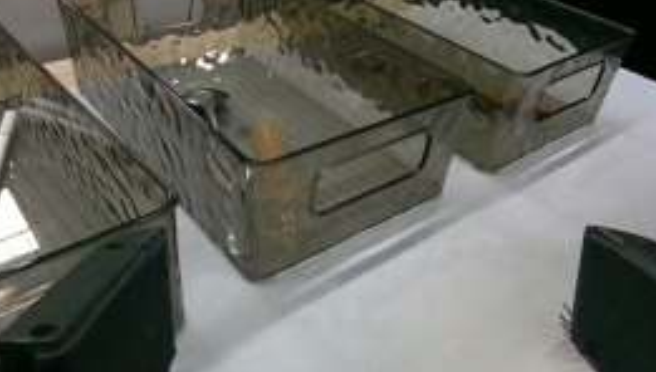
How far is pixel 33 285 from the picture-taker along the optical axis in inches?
7.16

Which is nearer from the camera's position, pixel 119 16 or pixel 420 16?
pixel 119 16

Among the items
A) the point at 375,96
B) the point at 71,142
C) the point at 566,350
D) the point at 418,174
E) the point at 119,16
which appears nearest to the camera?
the point at 566,350

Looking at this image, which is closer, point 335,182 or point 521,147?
point 335,182

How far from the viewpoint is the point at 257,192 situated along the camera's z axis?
0.808 feet

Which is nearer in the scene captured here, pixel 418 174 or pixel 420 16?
pixel 418 174

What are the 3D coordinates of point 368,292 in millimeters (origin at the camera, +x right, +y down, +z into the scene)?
(21, 56, 284)

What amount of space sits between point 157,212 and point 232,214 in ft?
0.212

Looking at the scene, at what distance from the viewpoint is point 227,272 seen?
11.30 inches

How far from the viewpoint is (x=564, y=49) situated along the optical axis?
1.523ft

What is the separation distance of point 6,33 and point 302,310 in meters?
0.236

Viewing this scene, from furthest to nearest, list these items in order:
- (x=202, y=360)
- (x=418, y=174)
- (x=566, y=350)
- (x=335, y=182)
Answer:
(x=335, y=182), (x=418, y=174), (x=566, y=350), (x=202, y=360)

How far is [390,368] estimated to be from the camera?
248 millimetres

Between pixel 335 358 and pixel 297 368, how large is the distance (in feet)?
0.060

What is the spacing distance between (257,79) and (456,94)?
210 mm

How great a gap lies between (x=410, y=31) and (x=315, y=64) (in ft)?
0.261

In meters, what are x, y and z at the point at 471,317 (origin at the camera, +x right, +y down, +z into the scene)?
(0.074, 0.068, 0.276)

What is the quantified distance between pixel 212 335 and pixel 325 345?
0.054 metres

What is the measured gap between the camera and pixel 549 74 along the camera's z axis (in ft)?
1.158

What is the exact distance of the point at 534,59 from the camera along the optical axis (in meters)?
0.488

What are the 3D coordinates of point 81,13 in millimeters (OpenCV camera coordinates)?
(-156, -109, 353)

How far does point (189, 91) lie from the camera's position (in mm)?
422

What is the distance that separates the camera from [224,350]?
0.247m
